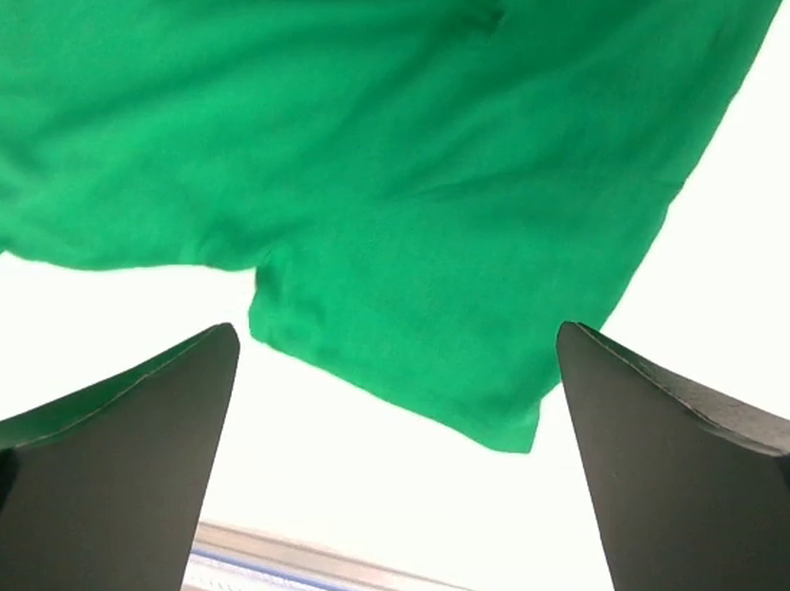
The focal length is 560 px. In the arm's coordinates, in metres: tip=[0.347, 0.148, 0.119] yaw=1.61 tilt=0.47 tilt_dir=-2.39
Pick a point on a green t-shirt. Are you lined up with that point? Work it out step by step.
Green t-shirt: pixel (442, 124)
Going straight down, the gripper lands at: (473, 195)
Error right in the picture ≈ -0.014 m
Error up in the picture ≈ 0.029 m
Picture right, in the arm's axes = (cos(yaw), sin(yaw)) = (cos(1.61), sin(1.61)) = (-0.039, 0.999)
Picture up, in the arm's axes = (-sin(yaw), cos(yaw)) = (-0.999, -0.039)
Move = error right × picture right + error up × picture up = -0.014 × (-0.039, 0.999) + 0.029 × (-0.999, -0.039) = (-0.028, -0.015) m
Target = tip + move = (0.347, 0.148) + (-0.028, -0.015) = (0.319, 0.133) m
Distance to move = √((-0.028)² + (-0.015)²) = 0.032 m
Lined up (within 0.02 m)? 0.032 ≥ 0.02, so no
